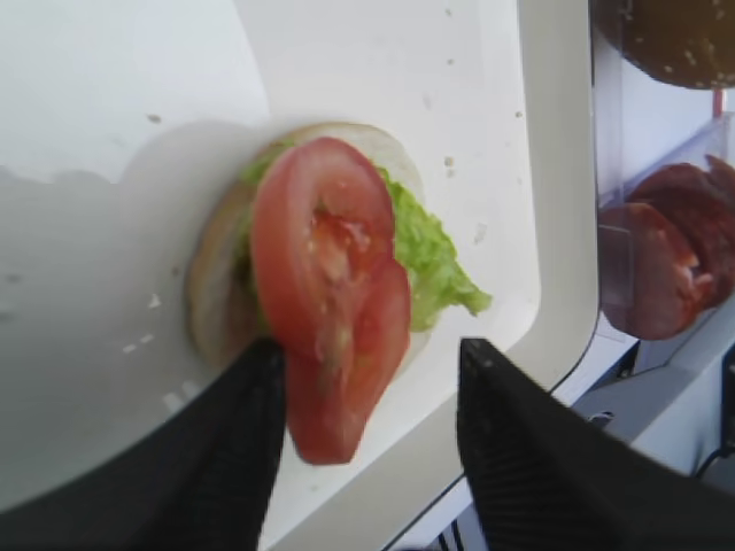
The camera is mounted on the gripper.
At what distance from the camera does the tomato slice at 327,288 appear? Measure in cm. 11.9 cm
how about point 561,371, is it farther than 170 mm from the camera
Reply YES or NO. YES
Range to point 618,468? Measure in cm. 6.9 cm
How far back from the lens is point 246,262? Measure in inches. 5.6 in
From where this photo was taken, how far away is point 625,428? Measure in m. 0.400 m
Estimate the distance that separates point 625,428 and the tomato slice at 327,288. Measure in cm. 35.8 cm
